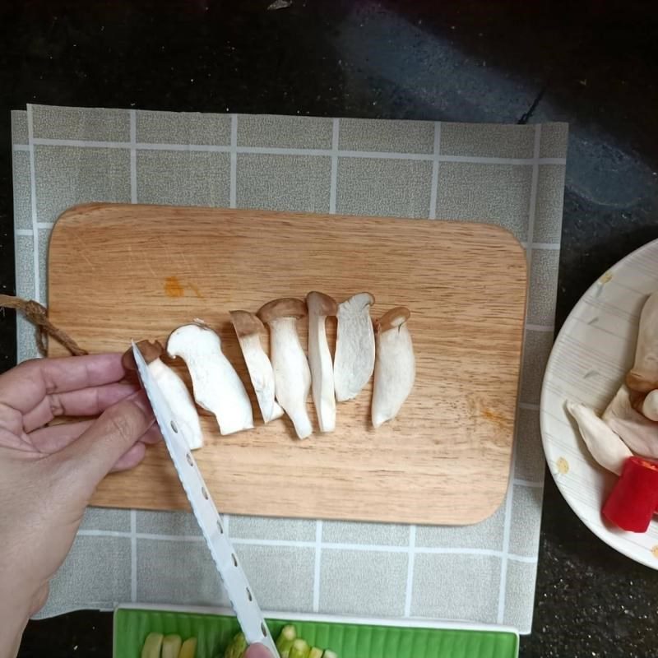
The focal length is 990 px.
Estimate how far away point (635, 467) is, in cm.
61.5
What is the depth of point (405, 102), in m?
0.66
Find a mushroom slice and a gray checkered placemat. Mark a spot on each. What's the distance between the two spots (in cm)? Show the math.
Mushroom slice: at (321, 358), depth ≈ 64.0 cm
Gray checkered placemat: at (341, 187), depth ≈ 65.1 cm
Gap across the image ≈ 11.3 cm
Depth gap = 65.1 - 64.0 = 1.1 cm
Distance = √(gap across the image² + depth gap²) = √(11.3² + 1.1²) = 11.4 cm
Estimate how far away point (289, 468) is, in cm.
66.1
